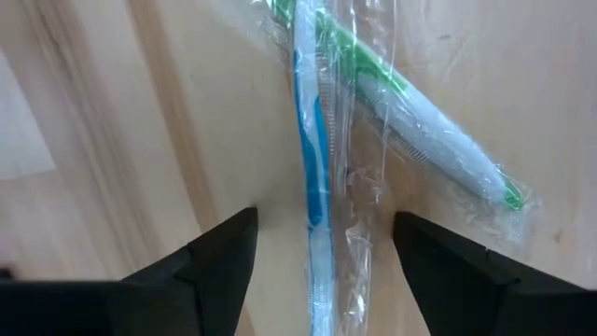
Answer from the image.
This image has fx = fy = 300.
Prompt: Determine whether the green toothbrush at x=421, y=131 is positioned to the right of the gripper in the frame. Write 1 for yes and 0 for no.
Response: 1

